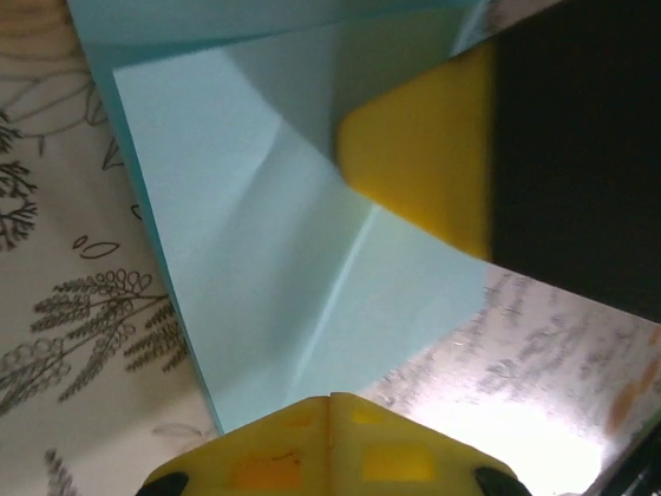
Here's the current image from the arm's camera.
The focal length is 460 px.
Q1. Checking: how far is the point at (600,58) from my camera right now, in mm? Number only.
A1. 63

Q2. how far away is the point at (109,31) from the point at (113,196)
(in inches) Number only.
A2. 1.0

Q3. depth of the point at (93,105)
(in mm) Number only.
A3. 73

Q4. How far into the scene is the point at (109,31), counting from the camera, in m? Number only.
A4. 0.071

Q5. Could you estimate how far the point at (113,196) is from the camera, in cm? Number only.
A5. 7.8

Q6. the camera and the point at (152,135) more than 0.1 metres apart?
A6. No.

